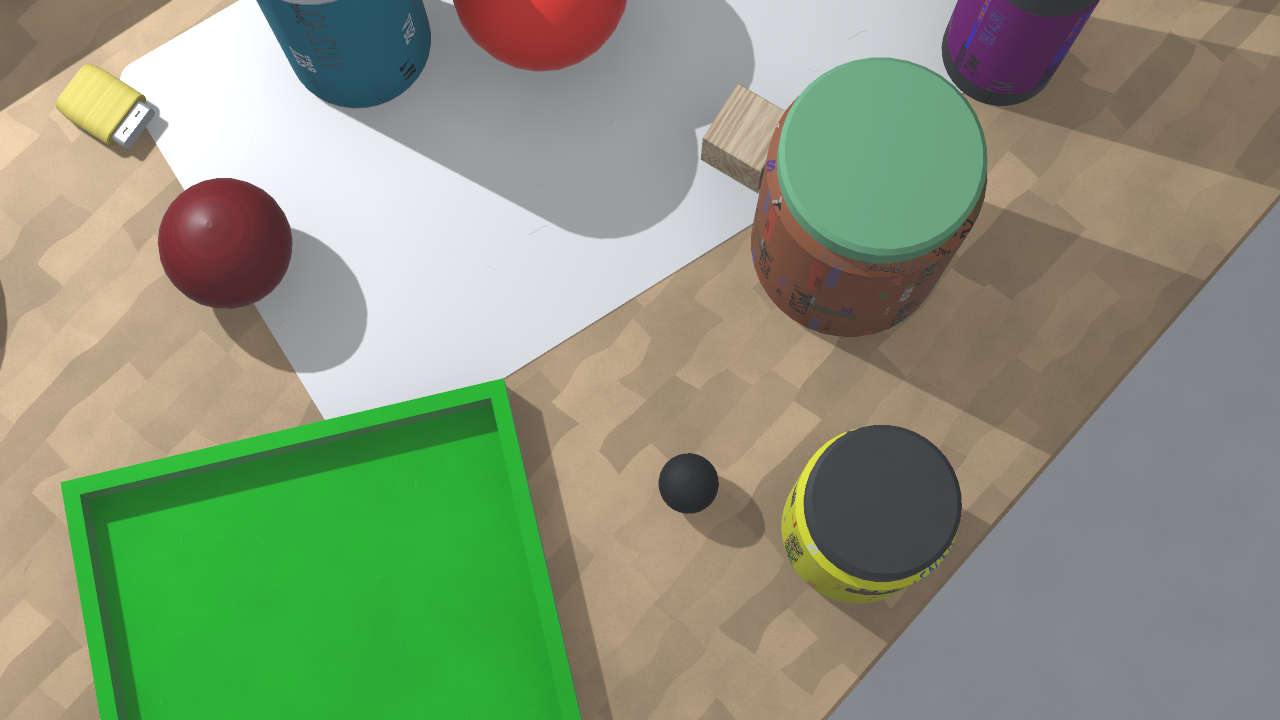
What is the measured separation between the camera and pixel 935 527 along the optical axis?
64.4cm

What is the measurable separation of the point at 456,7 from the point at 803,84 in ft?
0.53

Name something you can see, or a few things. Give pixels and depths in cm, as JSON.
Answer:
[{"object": "ball", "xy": [225, 243], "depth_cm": 71.1}]

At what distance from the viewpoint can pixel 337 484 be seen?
0.74m

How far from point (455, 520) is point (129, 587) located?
143 mm

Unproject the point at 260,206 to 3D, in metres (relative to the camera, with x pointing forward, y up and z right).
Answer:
(0.723, 0.065, -0.161)

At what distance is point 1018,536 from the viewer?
1.67 m

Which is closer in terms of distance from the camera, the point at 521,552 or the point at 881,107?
the point at 881,107

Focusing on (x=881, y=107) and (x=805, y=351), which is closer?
(x=881, y=107)

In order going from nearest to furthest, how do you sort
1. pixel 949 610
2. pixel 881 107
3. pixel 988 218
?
pixel 881 107 < pixel 988 218 < pixel 949 610

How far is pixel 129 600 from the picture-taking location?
73.1 cm

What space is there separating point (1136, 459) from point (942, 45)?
995 mm

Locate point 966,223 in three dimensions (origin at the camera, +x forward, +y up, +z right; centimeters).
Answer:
(65.4, 5.2, 12.5)

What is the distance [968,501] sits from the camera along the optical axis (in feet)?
2.44

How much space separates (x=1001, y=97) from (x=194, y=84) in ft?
1.21

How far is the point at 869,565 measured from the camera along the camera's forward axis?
2.104 feet

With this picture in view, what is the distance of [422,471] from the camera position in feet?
2.44

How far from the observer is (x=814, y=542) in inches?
25.81
